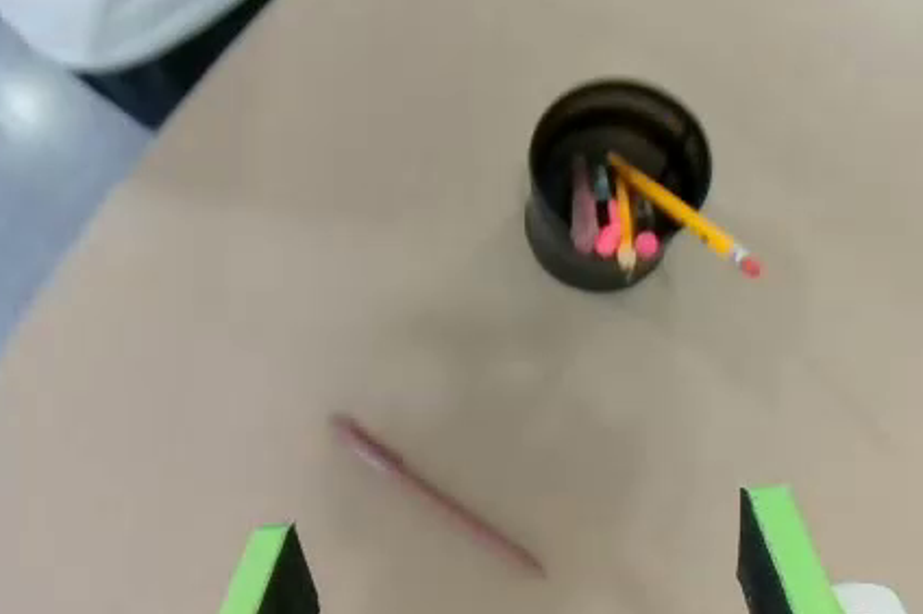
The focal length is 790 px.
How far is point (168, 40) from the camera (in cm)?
57.9
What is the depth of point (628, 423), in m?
0.424
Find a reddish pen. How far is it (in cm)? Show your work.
Pixel: (373, 451)
Opposite edges: (331, 419), (540, 576)
Span in the image = √((540 − 331)² + (576 − 419)²) = 261 px
Physical span ≈ 14.2 cm
Depth = focal length × physical span ÷ span in the image = 790 × 14.2 ÷ 261 = 43.0 cm
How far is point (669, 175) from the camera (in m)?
0.390
